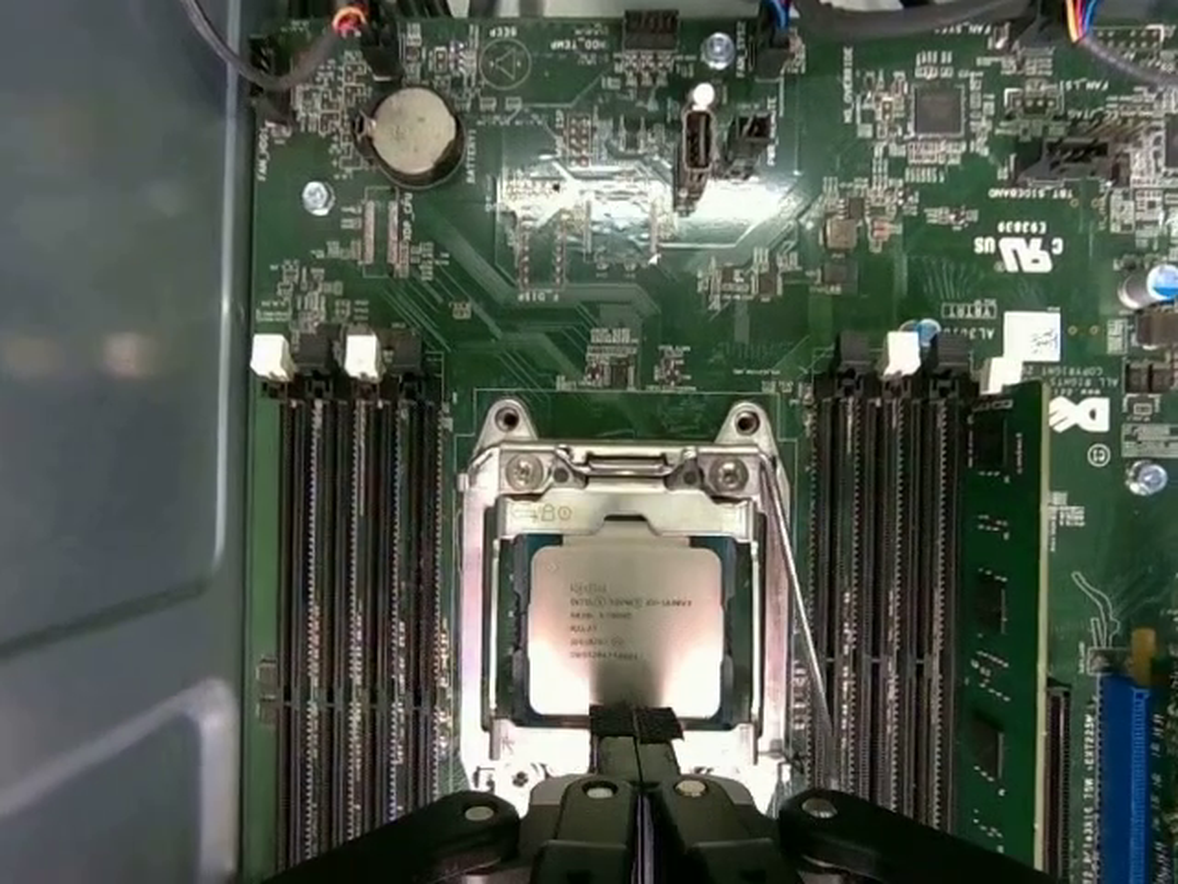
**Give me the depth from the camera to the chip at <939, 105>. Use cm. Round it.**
17 cm

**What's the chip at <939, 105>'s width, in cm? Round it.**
1 cm

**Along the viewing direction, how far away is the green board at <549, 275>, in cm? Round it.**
17 cm

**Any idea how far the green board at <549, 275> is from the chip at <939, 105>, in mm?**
100 mm

